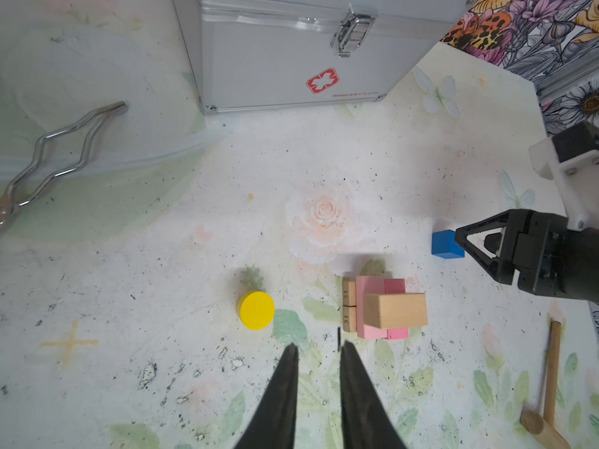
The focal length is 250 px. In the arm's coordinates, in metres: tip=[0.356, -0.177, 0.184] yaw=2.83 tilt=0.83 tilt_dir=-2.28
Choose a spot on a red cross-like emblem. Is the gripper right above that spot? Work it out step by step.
Red cross-like emblem: pixel (322, 81)
Going straight down, the gripper lands at: (254, 323)
Error right in the image ≈ 0.055 m
Error up in the image ≈ 0.235 m
Image right, in the arm's axes = (cos(yaw), sin(yaw)) = (cos(2.83), sin(2.83)) = (-0.952, 0.307)
Image up, in the arm's axes = (-sin(yaw), cos(yaw)) = (-0.307, -0.952)
Move = error right · image right + error up · image up = 0.055 · (-0.952, 0.307) + 0.235 · (-0.307, -0.952) = (-0.125, -0.207) m
Goal = tip + move = (0.356, -0.177) + (-0.125, -0.207) = (0.231, -0.384) m
Length of the move = √((-0.125)² + (-0.207)²) = 0.242 m
Lined up (within 0.02 m)? 0.242 ≥ 0.02, so no
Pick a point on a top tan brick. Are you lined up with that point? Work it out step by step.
Top tan brick: pixel (396, 311)
Going straight down, the gripper lands at: (254, 323)
Error right in the image ≈ 0.130 m
Error up in the image ≈ 0.007 m
Image right, in the arm's axes = (cos(yaw), sin(yaw)) = (cos(2.83), sin(2.83)) = (-0.952, 0.307)
Image up, in the arm's axes = (-sin(yaw), cos(yaw)) = (-0.307, -0.952)
Move = error right · image right + error up · image up = 0.130 · (-0.952, 0.307) + 0.007 · (-0.307, -0.952) = (-0.126, 0.033) m
Goal = tip + move = (0.356, -0.177) + (-0.126, 0.033) = (0.230, -0.144) m
Length of the move = √((-0.126)² + 0.033²) = 0.130 m
Lined up (within 0.02 m)? 0.130 ≥ 0.02, so no
